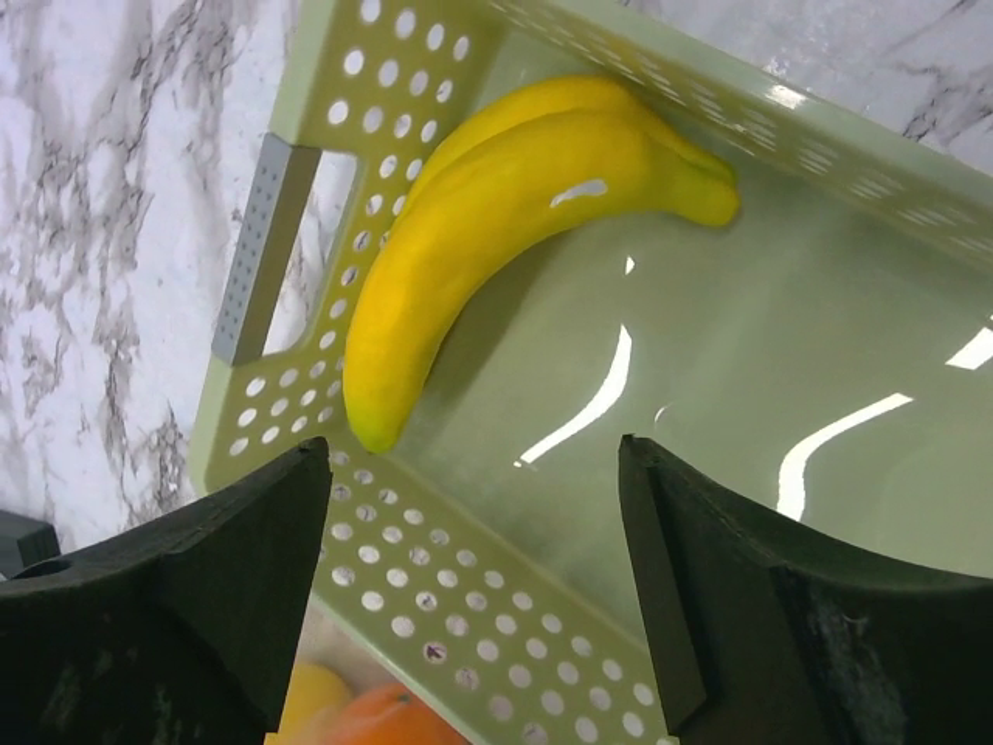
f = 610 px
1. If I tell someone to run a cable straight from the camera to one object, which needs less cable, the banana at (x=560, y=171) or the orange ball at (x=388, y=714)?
the banana
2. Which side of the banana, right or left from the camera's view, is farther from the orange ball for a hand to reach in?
right
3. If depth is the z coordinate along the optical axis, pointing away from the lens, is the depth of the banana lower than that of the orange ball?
yes
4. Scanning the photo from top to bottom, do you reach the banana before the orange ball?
yes
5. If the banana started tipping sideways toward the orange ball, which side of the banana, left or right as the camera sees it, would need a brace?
left
